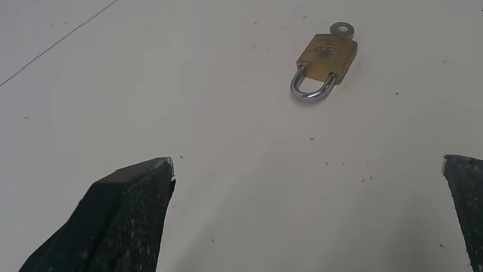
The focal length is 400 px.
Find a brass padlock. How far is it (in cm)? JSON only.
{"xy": [329, 54], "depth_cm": 18.7}
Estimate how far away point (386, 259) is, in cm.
12.9
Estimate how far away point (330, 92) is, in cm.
18.4
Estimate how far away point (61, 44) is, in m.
0.259
